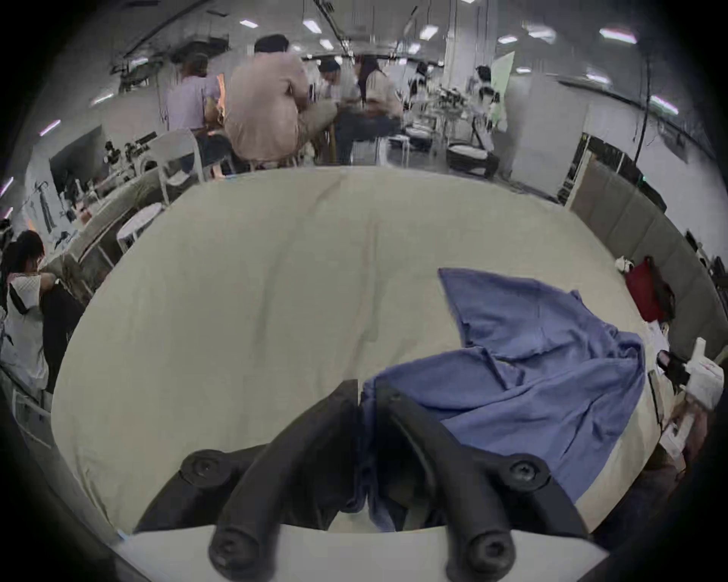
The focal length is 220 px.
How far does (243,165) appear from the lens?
124.7 cm

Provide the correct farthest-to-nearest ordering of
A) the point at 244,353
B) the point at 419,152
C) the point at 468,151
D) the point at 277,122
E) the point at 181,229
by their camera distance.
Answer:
the point at 419,152 → the point at 468,151 → the point at 277,122 → the point at 181,229 → the point at 244,353

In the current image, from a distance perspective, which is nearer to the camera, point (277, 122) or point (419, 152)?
point (277, 122)

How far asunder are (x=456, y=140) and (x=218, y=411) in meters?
3.892

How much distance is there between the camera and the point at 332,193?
0.577 metres

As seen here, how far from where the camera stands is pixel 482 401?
7.79 inches

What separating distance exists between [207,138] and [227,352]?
1.455 meters

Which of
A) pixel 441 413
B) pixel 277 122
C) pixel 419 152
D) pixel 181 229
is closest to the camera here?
pixel 441 413

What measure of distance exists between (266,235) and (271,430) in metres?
0.385

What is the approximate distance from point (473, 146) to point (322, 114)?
2.210 meters

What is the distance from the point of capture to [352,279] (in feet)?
1.161

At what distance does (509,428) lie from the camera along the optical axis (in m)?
0.168

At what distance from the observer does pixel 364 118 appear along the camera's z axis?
4.432 feet

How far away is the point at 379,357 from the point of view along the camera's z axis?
0.266 meters

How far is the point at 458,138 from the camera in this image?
8.572 ft

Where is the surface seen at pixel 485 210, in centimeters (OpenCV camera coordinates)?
(37.5, -25.1, 57.3)

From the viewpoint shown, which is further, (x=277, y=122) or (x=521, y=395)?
(x=277, y=122)

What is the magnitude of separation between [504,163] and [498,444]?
3591mm

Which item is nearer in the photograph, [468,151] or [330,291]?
[330,291]

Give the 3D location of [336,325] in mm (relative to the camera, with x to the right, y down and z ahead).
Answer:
(-39, 47, 295)

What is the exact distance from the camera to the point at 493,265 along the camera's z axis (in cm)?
40.0

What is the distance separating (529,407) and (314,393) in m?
0.254

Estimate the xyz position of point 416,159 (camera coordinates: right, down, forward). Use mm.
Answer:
(708, -1819, 2568)
